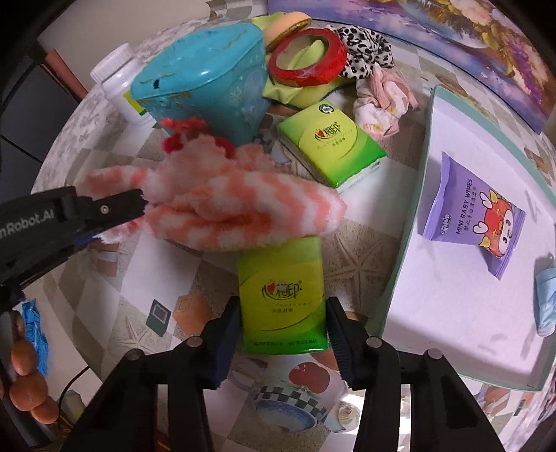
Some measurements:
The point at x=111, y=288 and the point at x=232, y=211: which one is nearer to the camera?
The point at x=232, y=211
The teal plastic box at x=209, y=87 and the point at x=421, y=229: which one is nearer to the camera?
The teal plastic box at x=209, y=87
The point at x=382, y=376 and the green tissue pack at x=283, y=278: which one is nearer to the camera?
The point at x=382, y=376
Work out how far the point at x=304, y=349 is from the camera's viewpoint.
0.103 metres
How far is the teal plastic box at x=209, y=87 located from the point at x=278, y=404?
0.197 metres
